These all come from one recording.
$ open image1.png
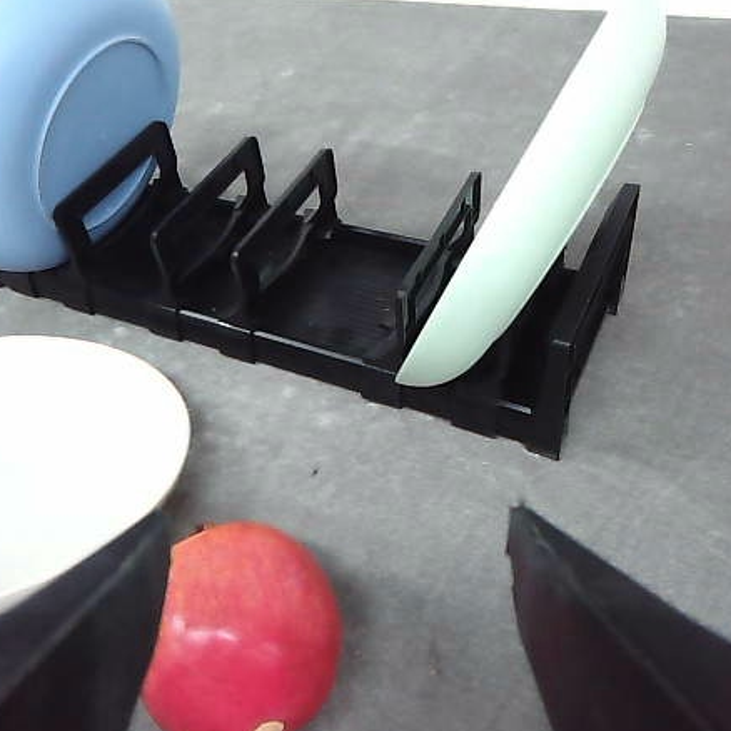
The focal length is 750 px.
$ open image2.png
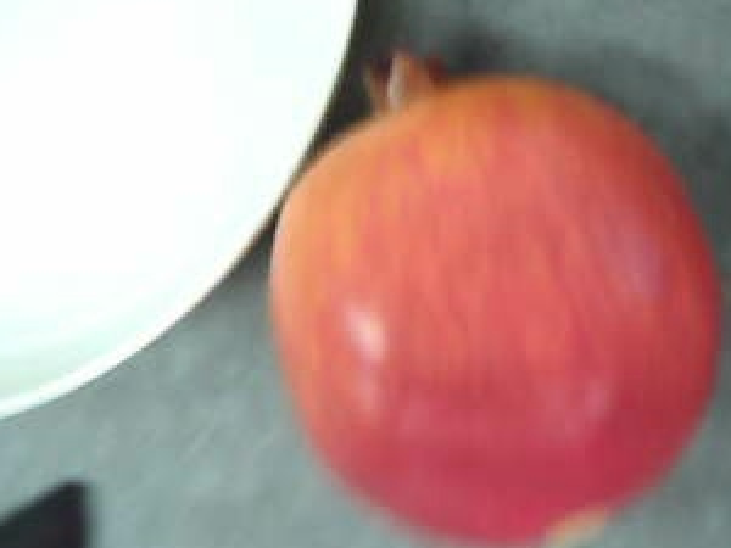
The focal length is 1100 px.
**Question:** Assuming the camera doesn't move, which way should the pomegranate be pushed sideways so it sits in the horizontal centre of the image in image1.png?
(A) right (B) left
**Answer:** A

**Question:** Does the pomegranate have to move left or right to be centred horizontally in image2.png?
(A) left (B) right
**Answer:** A

